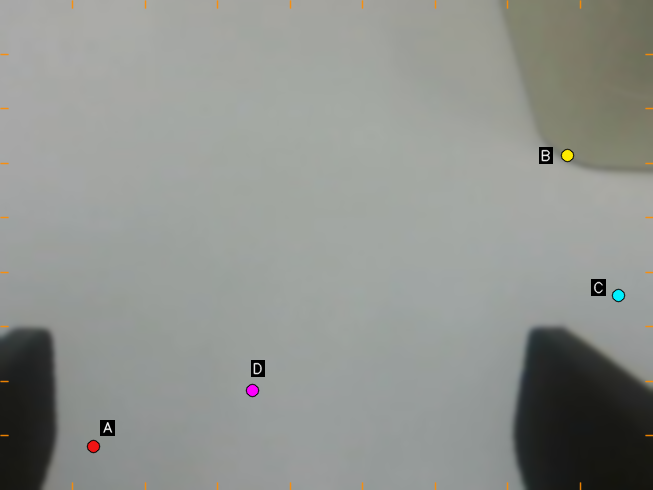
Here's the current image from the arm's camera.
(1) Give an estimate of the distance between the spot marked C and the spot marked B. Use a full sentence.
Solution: The direct distance between the spot marked C and the spot marked B works out to 3.6 inches.
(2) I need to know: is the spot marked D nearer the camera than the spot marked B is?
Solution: Yes.
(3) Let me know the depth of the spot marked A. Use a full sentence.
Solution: The spot marked A lies at roughly 12.8 inches from the camera.
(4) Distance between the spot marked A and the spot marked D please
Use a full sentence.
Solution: A straight line from the spot marked A to the spot marked D would be 2.7 inches long.
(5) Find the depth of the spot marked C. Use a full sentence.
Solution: Relative to the camera, the spot marked C sits at a depth of 16.1 inches.
